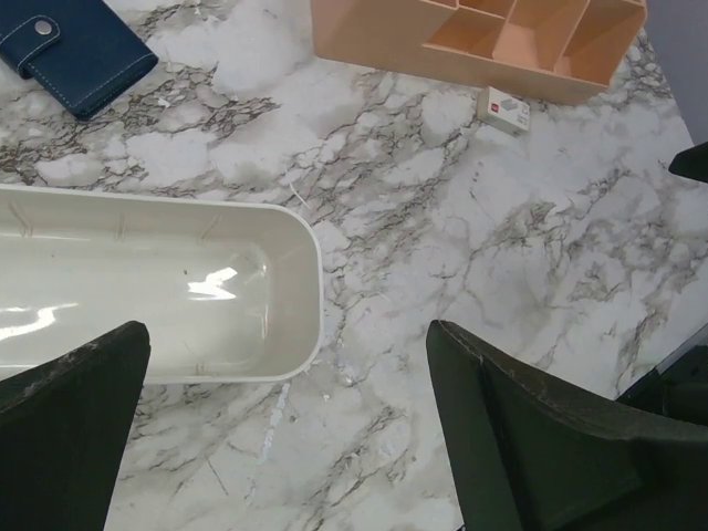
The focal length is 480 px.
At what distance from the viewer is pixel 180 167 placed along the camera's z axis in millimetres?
340

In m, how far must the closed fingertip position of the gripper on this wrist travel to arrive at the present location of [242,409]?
0.207

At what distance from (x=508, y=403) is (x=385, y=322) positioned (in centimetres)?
30.2

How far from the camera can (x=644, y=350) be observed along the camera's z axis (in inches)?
21.34

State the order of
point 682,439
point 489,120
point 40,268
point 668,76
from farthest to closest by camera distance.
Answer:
point 668,76 → point 489,120 → point 40,268 → point 682,439

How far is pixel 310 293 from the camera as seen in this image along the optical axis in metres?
0.295

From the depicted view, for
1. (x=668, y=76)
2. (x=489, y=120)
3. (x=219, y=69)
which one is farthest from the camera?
(x=668, y=76)

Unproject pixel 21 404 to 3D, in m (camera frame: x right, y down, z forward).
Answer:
(-0.058, 0.024, 0.078)

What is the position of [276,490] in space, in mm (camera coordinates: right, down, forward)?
(-55, 158, 331)

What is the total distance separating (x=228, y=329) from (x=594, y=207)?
42.5 cm

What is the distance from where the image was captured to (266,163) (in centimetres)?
37.2

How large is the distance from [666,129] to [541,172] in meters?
0.250

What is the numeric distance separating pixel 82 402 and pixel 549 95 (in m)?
0.548

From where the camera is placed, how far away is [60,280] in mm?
288

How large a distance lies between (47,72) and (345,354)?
28.4 centimetres

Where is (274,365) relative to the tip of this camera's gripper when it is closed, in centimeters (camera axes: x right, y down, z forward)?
(-3.3, 4.6, 16.7)

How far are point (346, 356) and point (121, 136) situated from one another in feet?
0.759

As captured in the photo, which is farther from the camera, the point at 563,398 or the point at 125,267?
the point at 125,267

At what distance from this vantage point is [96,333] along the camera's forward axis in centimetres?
29.4

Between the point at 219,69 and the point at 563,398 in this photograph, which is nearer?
the point at 563,398

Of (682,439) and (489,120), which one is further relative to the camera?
(489,120)

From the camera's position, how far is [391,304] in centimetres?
40.2

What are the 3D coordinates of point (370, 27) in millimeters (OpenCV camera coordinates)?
(12, -189, 383)

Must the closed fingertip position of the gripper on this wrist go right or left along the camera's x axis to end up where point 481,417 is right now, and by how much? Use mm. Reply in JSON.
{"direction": "right", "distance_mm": 48}

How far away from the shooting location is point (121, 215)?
27.6cm

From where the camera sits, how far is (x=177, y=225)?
301 mm

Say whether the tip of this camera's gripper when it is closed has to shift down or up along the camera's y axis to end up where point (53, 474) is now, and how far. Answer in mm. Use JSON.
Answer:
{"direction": "down", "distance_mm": 20}
